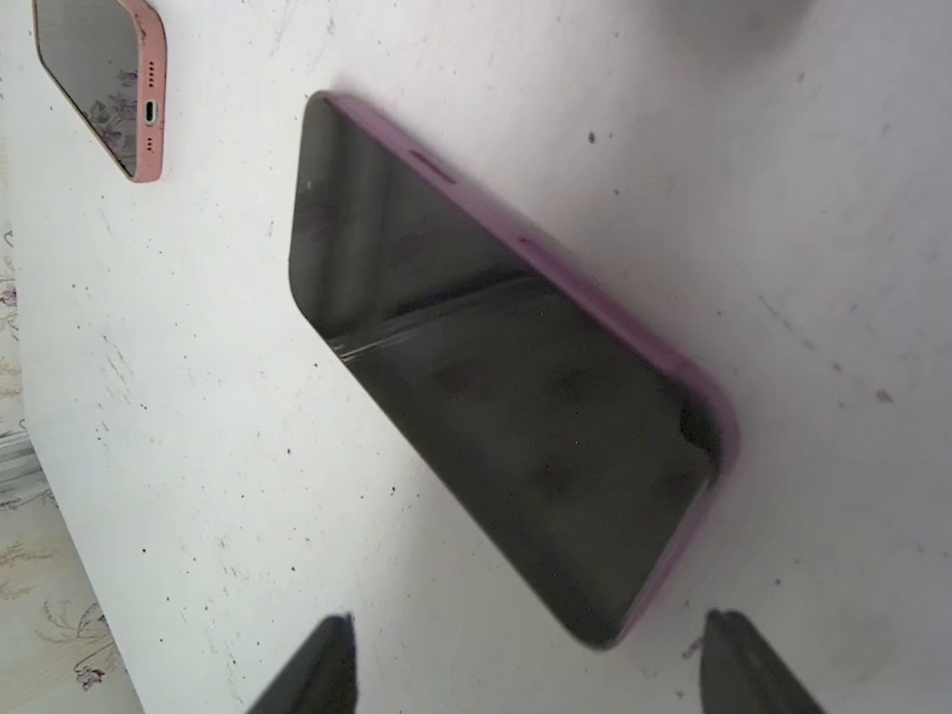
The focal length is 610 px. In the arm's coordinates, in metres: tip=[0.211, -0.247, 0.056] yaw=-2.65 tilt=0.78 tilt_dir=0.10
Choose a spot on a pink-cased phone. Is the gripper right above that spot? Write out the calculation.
Pink-cased phone: pixel (153, 45)
Spot straight below the gripper: (672, 531)
Offset right in the picture ≈ -0.243 m
Offset up in the picture ≈ 0.118 m
Picture right, in the arm's axes = (cos(yaw), sin(yaw)) = (cos(-2.65), sin(-2.65)) = (-0.882, -0.472)
Picture up, in the arm's axes = (-sin(yaw), cos(yaw)) = (0.472, -0.882)
Move = offset right · picture right + offset up · picture up = -0.243 · (-0.882, -0.472) + 0.118 · (0.472, -0.882) = (0.270, 0.011) m
Goal = tip + move = (0.211, -0.247) + (0.270, 0.011) = (0.481, -0.236) m
Length of the move = √(0.270² + 0.011²) = 0.270 m
Lined up (within 0.02 m)? 0.270 ≥ 0.02, so no
